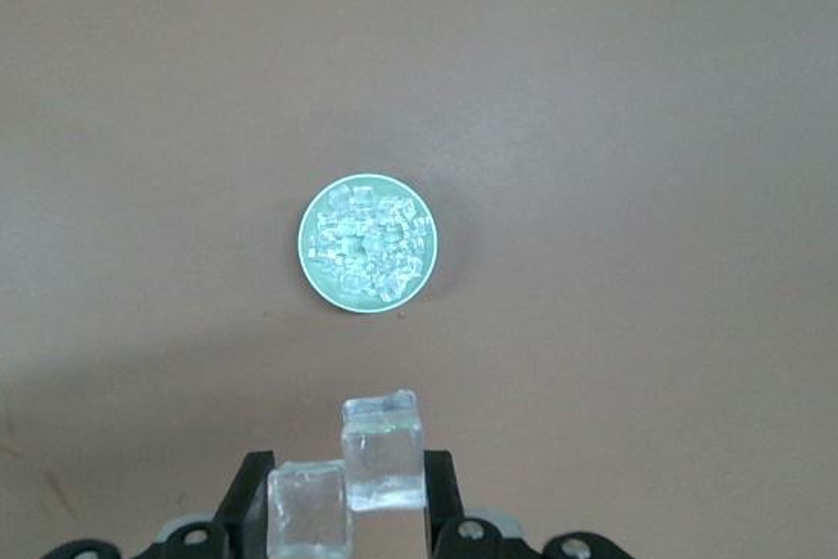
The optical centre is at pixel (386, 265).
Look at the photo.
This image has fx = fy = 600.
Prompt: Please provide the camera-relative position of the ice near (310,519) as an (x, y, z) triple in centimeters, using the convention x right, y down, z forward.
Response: (-2.0, 6.7, 15.7)

